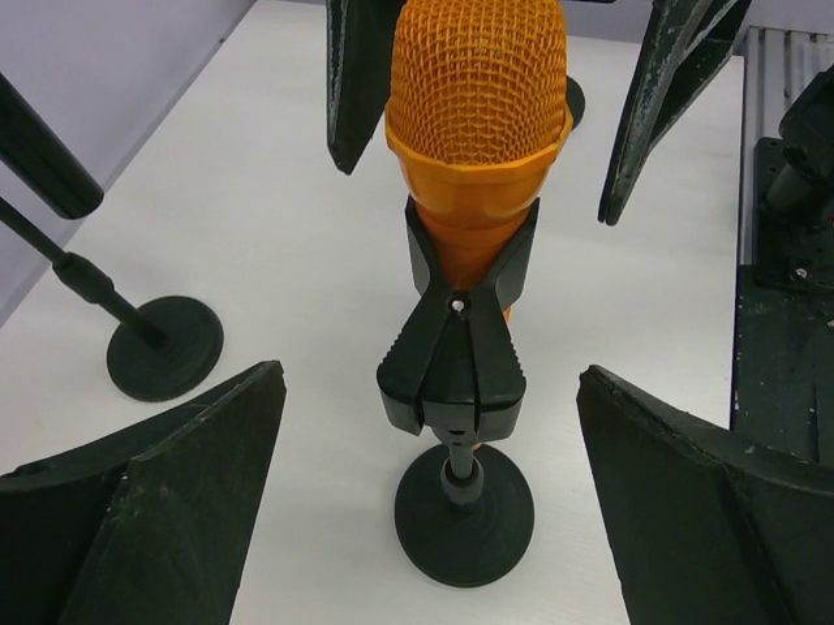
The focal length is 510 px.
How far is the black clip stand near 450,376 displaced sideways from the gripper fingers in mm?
Just about 6mm to the right.
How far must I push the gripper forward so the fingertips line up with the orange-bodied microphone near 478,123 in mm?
28mm from the fingertips.
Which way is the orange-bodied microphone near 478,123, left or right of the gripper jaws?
Should be right.
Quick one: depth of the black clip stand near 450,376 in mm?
Its depth is about 133mm.
